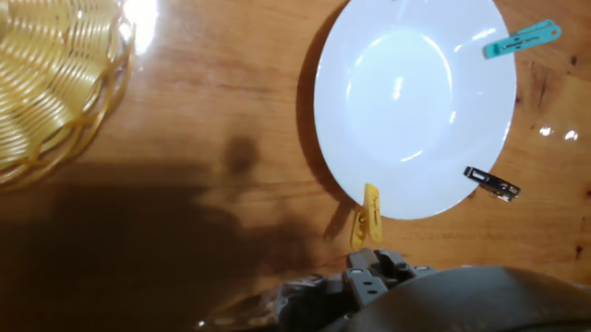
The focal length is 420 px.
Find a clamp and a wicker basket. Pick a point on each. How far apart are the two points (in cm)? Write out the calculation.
Clamp: pixel (367, 215), depth ≈ 32.5 cm
Wicker basket: pixel (51, 78), depth ≈ 25.2 cm
Gap in the image plane ≈ 22.0 cm
Depth gap = 32.5 - 25.2 = 7.3 cm
Distance = √(gap in the image plane² + depth gap²) = √(22.0² + 7.3²) = 23.2 cm
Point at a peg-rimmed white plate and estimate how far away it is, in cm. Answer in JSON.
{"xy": [416, 105], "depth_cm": 37.5}
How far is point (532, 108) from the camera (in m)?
0.444
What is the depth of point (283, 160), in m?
0.340
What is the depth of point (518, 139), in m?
0.445
